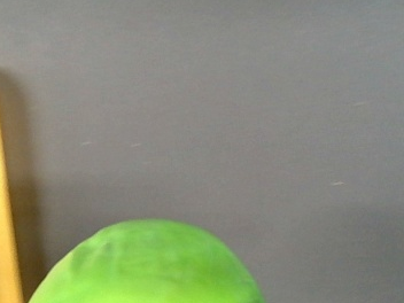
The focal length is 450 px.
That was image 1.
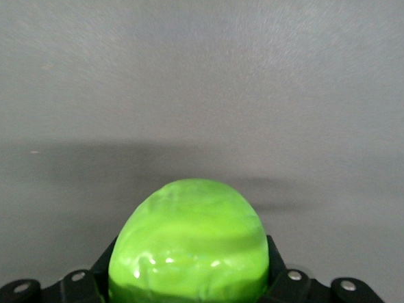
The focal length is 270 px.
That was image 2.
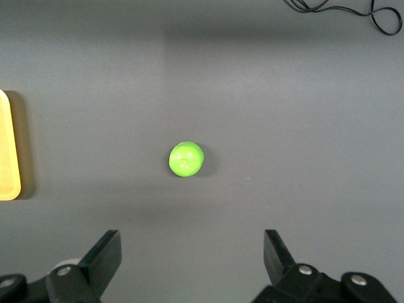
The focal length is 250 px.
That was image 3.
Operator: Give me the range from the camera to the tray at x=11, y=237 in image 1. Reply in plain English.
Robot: The z-distance from the camera to the tray at x=11, y=237 in image 1 is 356 millimetres.
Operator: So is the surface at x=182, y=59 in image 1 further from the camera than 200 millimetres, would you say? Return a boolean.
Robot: true
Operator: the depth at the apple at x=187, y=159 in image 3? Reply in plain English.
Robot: The apple at x=187, y=159 in image 3 is at a depth of 515 millimetres.
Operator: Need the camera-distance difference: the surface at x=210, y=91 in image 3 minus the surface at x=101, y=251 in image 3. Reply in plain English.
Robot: With the surface at x=101, y=251 in image 3 set to zero depth, the surface at x=210, y=91 in image 3 sits at 434 millimetres.
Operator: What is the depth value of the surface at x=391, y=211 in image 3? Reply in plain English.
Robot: Measured from the camera, the surface at x=391, y=211 in image 3 is 595 millimetres away.
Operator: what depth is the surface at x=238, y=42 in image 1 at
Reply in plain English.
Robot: The distance from the camera to the surface at x=238, y=42 in image 1 comes out to 350 millimetres.
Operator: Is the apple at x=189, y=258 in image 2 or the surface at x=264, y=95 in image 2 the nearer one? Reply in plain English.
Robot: Out of the apple at x=189, y=258 in image 2 and the surface at x=264, y=95 in image 2, closest to the camera is the apple at x=189, y=258 in image 2.
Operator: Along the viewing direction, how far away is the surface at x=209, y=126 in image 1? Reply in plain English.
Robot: Looking through the camera, the surface at x=209, y=126 in image 1 is about 361 millimetres away.
